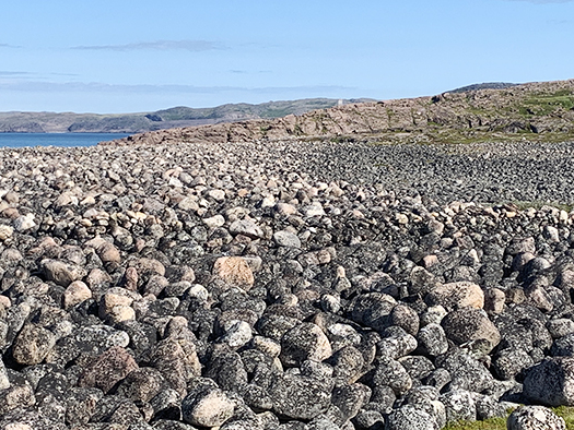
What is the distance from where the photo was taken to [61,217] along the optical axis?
25.3 m

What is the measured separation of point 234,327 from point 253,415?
10.7ft

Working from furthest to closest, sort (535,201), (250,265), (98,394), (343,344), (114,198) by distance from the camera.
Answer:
(535,201) > (114,198) > (250,265) > (343,344) > (98,394)

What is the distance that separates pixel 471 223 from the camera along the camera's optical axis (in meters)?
27.4

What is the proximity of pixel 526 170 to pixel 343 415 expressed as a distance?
45453mm

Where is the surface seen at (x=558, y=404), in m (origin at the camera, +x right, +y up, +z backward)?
(4.00, -2.80, -12.47)

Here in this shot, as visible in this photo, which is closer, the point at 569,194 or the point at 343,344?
the point at 343,344

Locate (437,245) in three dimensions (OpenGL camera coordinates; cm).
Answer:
(427, -85, -2406)

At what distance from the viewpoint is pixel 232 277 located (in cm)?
1941

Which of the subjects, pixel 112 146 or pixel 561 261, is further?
pixel 112 146

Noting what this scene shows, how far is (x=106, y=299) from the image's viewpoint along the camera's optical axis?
16317 mm

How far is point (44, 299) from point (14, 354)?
3.52 metres

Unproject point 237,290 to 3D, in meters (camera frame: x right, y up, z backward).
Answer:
(-1.04, -1.61, -18.03)

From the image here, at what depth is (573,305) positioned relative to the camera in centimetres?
1813

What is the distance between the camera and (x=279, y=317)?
51.7 ft

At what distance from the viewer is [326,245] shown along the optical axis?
2471 cm

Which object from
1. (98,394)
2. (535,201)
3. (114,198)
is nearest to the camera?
(98,394)

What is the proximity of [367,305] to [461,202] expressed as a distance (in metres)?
16.0

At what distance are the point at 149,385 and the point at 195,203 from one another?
15429 millimetres

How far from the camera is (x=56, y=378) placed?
13059 mm

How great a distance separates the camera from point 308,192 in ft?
110

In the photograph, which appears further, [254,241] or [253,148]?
[253,148]

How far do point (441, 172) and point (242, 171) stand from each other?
17.4 meters
